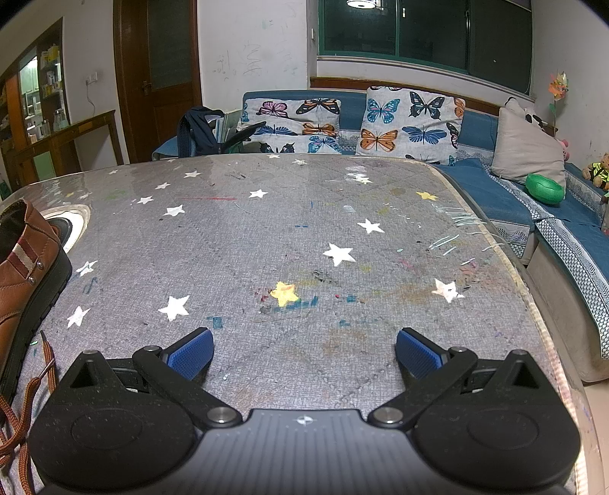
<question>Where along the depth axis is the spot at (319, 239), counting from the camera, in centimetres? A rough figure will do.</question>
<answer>Depth: 24 centimetres.</answer>
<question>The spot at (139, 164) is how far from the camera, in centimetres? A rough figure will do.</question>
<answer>About 47 centimetres.</answer>
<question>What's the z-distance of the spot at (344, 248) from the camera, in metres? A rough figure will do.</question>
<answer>Estimated at 0.22 metres.</answer>
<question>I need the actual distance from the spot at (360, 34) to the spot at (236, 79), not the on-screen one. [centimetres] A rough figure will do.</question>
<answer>Best guess: 116 centimetres.</answer>
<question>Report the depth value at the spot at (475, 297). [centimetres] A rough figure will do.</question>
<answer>18 centimetres or so.</answer>
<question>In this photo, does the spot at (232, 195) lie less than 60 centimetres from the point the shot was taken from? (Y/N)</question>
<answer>Y</answer>
